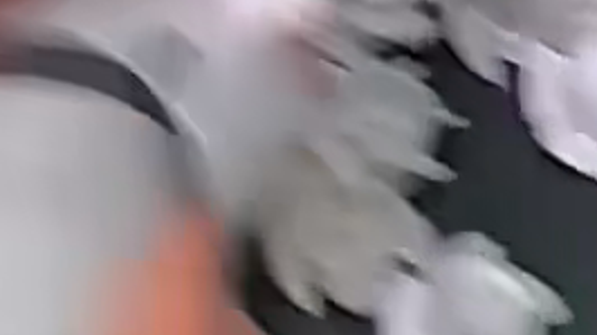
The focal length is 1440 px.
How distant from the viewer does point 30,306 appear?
23.6cm

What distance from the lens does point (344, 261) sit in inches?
14.11

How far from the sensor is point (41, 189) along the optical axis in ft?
0.801

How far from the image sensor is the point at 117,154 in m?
0.249

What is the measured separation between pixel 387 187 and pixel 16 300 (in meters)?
0.146

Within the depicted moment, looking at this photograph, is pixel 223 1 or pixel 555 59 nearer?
pixel 223 1

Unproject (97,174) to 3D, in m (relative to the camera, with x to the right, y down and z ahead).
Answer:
(-0.033, 0.001, 0.246)

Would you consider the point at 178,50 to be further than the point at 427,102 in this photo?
No

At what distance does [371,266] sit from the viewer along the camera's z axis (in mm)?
363

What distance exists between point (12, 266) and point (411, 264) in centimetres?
13.6

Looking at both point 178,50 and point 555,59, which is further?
point 555,59

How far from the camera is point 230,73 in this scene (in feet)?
0.875

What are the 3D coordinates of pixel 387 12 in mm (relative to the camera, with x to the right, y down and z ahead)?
(23, -41, 377)

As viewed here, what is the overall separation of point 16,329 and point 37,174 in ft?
0.087

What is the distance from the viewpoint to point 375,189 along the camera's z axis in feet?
1.201

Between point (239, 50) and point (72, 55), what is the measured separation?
31 millimetres

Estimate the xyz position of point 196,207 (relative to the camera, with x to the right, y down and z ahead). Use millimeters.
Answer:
(-17, 7, 250)

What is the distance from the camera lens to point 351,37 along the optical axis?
0.378 m

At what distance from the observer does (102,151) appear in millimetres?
248

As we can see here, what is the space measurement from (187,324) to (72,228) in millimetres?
25

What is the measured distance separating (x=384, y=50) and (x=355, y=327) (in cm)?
7.6
